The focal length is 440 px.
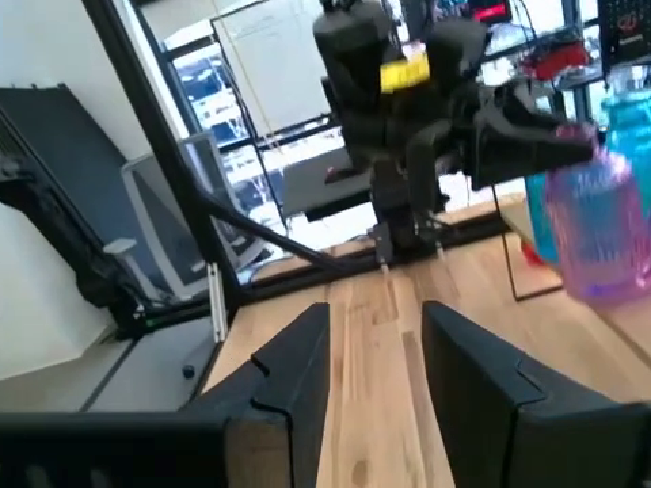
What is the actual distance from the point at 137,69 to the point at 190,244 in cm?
136.1

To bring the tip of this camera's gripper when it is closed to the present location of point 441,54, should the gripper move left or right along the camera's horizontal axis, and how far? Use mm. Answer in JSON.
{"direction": "right", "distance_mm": 71}

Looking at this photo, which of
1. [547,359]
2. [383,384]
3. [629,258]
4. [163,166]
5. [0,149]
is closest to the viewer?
[629,258]

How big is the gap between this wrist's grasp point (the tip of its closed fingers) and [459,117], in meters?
0.258

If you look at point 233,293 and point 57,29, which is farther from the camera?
point 57,29

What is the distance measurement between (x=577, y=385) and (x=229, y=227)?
2.829ft

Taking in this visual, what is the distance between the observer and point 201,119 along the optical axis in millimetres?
3642

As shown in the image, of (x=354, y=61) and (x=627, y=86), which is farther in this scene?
(x=627, y=86)

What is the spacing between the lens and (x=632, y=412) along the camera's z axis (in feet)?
0.132

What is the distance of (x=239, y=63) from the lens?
3344mm

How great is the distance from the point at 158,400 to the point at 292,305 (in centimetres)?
177.3

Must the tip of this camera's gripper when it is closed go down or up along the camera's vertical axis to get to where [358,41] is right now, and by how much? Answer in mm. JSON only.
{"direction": "up", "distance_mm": 172}

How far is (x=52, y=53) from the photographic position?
10.758 ft

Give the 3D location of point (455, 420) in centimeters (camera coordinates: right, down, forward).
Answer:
(2.5, 3.4, 8.2)

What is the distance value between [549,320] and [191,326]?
669mm

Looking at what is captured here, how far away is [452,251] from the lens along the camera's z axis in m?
0.812

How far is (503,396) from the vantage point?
6.3cm

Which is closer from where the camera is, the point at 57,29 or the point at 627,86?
the point at 627,86

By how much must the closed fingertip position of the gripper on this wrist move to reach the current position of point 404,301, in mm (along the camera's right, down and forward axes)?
(116, 75, 605)

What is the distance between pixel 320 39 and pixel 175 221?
1.773 metres

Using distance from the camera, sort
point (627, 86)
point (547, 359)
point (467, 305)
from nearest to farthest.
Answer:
point (627, 86)
point (547, 359)
point (467, 305)

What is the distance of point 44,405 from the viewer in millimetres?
2652

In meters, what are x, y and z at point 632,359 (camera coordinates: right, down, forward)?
(0.329, 0.124, 0.456)

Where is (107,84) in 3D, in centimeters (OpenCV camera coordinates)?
(-166.2, -121.6, 338.7)

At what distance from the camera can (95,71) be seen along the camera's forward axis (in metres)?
3.344

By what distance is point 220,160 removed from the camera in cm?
221.1

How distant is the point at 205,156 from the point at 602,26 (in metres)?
2.022
